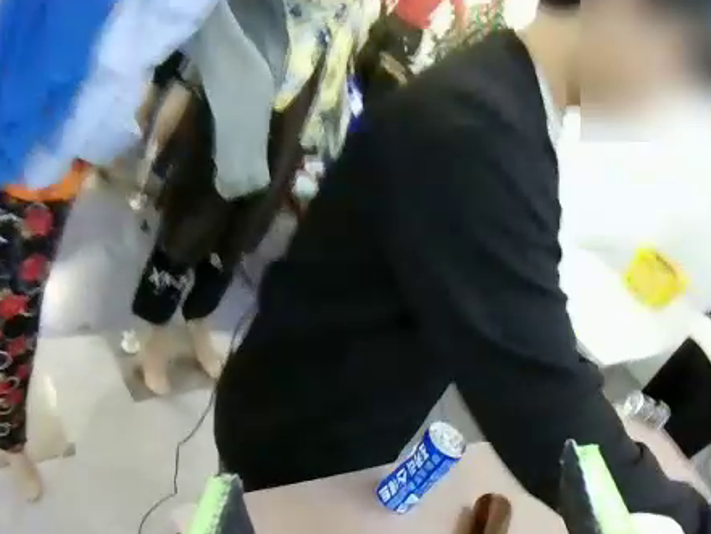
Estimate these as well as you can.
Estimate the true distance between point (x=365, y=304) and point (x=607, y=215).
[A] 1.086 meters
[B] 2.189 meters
B
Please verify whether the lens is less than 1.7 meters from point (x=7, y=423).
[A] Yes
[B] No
A
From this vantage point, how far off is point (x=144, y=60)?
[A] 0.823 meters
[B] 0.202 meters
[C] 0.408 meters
A
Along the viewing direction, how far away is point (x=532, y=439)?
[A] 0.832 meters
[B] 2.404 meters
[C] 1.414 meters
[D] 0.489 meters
D
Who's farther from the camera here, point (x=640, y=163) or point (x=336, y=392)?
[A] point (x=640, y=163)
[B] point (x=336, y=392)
A
